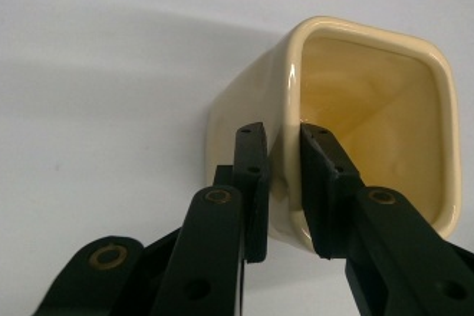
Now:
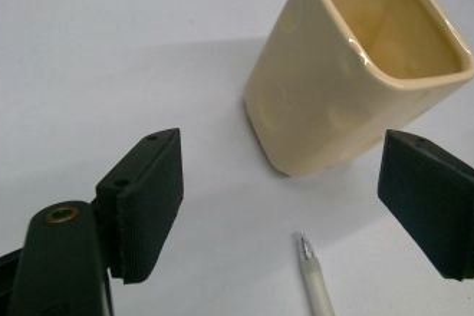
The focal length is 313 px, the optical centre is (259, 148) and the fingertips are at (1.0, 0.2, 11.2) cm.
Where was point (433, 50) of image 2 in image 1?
[425, 167]
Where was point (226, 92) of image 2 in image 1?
[198, 91]
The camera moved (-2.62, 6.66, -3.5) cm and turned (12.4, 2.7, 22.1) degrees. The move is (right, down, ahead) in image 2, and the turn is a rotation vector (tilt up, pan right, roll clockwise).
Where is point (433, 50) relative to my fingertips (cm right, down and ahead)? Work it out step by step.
In image 1: (425, 167)
Lens distortion: small
Corrected for the turn = (425, 167) rotated by (-12.4, -2.7, -22.1) degrees = (417, 172)
Parallax in y = 172 - 50 = 122 px
Pixels from centre = 172 - 148 = 24 px
Depth = (focal length * move down - pixels from centre * move ahead) / parallax = (313 * 6.66 - 24 * (-3.5)) / 122 = (2084.58 - (-84)) / 122 = 2168.58 / 122 = 17.8 cm
Right of the camera = (x - centre x) * depth / focal length = (433 - 259) * 17.8 / 313 = 9.9 cm
Down from the camera = (y - centre y) * depth / focal length = (50 - 148) * 17.8 / 313 = -5.6 cm
From the fingertips = (right, down, depth) - fingertips = (9.9, -5.6, 17.8) - (1.0, 0.2, 11.2) = (8.9, -5.8, 6.6) cm
Would the fingertips close on that exact spot? no
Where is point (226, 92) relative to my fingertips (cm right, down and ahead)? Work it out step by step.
In image 1: (198, 91)
Lens distortion: small
Corrected for the turn = (198, 91) rotated by (-12.4, -2.7, -22.1) degrees = (179, 187)
Parallax in y = 187 - 92 = 95 px
Pixels from centre = 187 - 148 = 39 px
Depth = (focal length * move down - pixels from centre * move ahead) / parallax = (313 * 6.66 - 39 * (-3.5)) / 95 = (2084.58 - (-136.5)) / 95 = 2221.08 / 95 = 23.4 cm
Right of the camera = (x - centre x) * depth / focal length = (226 - 259) * 23.4 / 313 = -2.5 cm
Down from the camera = (y - centre y) * depth / focal length = (92 - 148) * 23.4 / 313 = -4.2 cm
From the fingertips = (right, down, depth) - fingertips = (-2.5, -4.2, 23.4) - (1.0, 0.2, 11.2) = (-3.5, -4.4, 12.2) cm
Would the fingertips close on that exact spot? no
